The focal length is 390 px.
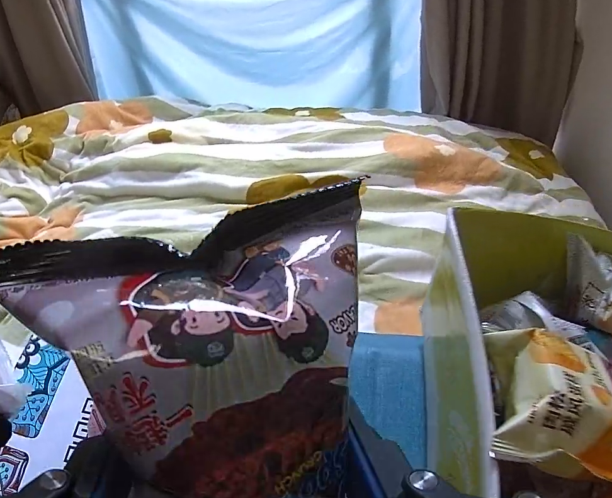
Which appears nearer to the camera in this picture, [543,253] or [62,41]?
[543,253]

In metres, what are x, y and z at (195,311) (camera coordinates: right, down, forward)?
(-0.025, 0.014, 0.083)

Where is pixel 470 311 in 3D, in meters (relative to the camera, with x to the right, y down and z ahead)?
(0.098, 0.033, 0.212)

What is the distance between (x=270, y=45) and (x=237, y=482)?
1.459 meters

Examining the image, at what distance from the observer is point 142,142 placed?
96.9 centimetres

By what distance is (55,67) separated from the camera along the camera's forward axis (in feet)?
3.584

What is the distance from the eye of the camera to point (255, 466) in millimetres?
87

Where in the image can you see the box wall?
(455,355)

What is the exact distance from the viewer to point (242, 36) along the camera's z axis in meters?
1.271

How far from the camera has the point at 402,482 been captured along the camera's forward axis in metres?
0.078

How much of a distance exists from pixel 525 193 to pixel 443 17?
2.045ft

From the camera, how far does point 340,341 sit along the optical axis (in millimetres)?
95

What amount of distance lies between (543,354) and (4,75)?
1.736 m

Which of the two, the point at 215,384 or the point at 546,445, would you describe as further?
the point at 546,445

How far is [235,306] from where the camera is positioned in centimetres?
8.7

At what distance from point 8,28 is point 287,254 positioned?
162.9 cm

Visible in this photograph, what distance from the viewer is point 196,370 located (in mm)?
82

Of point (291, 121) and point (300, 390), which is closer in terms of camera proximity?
point (300, 390)

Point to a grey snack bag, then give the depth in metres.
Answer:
(235, 355), 0.085 metres
